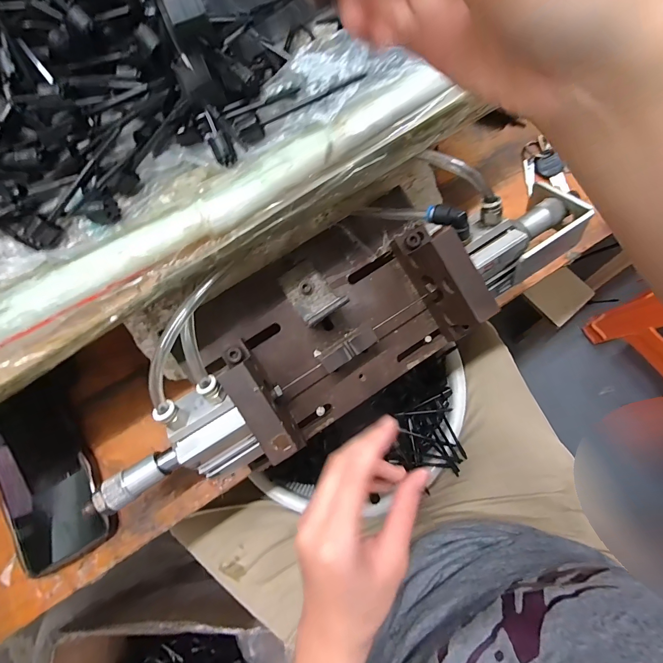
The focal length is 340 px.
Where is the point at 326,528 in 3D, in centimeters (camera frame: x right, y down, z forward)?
(-0.3, 11.5, 19.8)

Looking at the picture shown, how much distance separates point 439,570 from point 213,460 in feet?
0.86

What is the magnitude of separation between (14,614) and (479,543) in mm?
429

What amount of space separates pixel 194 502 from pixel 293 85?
34.1 centimetres

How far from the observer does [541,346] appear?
1011mm

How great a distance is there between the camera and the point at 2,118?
0.696 feet

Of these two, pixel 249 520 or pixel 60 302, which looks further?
pixel 249 520

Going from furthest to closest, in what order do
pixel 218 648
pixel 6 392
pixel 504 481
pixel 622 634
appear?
pixel 218 648, pixel 504 481, pixel 6 392, pixel 622 634

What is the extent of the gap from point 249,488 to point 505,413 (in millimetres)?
378

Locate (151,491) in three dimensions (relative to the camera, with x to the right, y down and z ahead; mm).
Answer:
(-164, 146, 308)

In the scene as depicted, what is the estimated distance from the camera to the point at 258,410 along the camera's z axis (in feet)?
0.74

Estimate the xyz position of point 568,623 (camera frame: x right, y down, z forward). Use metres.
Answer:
(0.135, 0.166, 0.193)

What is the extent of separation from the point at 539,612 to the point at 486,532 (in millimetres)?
166

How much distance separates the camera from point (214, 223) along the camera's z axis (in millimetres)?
203

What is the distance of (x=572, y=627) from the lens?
0.19 m

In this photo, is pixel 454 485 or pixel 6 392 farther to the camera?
pixel 454 485

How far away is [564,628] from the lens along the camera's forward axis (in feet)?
0.63

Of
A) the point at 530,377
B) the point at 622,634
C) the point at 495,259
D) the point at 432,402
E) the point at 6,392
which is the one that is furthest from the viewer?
the point at 530,377

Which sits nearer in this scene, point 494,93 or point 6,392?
point 494,93

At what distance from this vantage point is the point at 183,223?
0.20 metres

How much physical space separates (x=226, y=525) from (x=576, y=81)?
523mm

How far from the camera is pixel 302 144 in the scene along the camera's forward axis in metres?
0.21

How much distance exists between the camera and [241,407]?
0.736 ft
